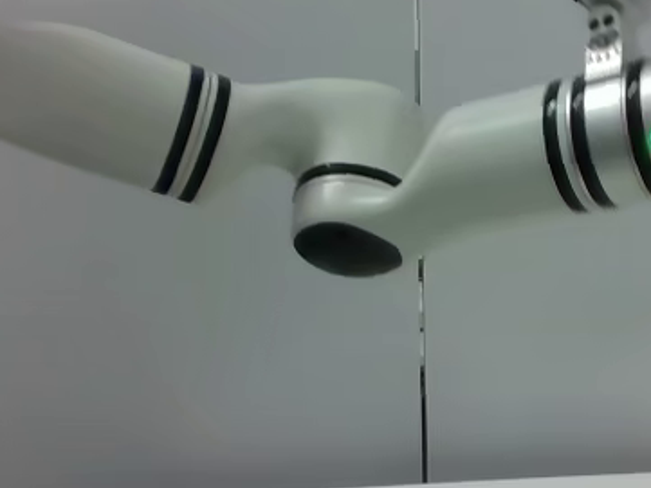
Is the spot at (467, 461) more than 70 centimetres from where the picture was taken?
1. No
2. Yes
2. Yes
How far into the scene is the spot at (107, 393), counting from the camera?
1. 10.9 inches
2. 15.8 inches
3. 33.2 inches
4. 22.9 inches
3. 33.2 inches
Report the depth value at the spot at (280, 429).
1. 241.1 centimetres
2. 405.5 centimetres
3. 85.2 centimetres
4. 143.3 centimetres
3. 85.2 centimetres
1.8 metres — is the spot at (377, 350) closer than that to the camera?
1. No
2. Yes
2. Yes
